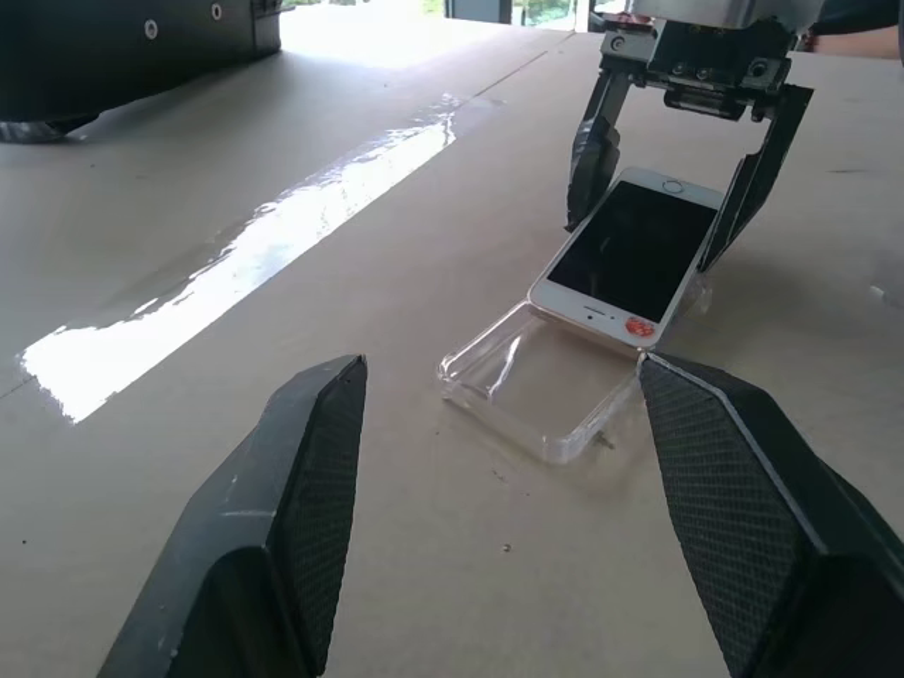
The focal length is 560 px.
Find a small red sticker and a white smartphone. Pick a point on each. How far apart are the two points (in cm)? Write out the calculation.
Small red sticker: at (636, 325), depth ~ 21.5 cm
White smartphone: at (616, 281), depth ~ 23.0 cm
Gap across the image ~ 1.9 cm
Depth gap = 23.0 - 21.5 = 1.5 cm
Total distance = sqrt(gap across the image**2 + depth gap**2) = sqrt(1.9**2 + 1.5**2) = 2.4 cm
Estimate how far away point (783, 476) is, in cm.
6.3
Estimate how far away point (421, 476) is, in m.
0.18
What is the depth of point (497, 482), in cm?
17.6
